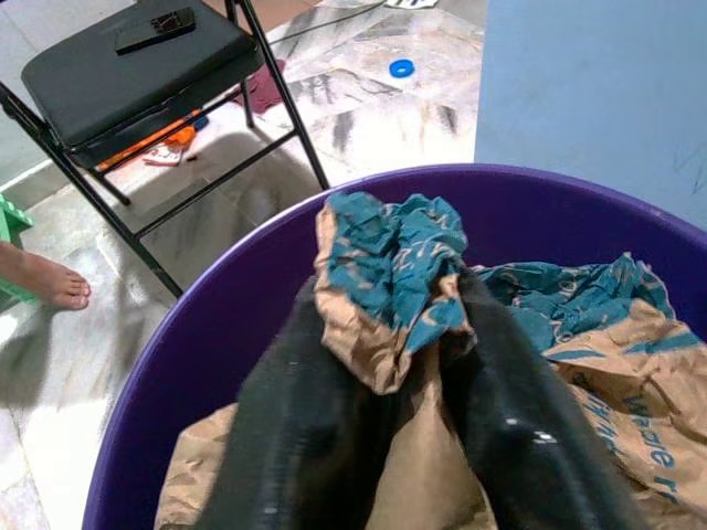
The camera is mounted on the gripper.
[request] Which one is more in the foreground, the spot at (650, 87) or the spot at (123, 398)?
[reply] The spot at (123, 398).
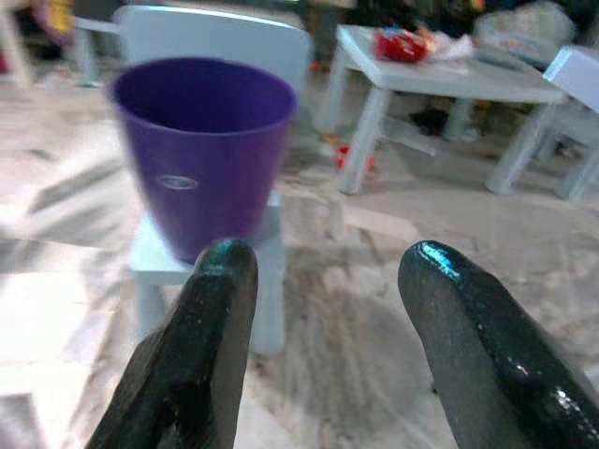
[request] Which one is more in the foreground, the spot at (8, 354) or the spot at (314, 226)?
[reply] The spot at (8, 354).
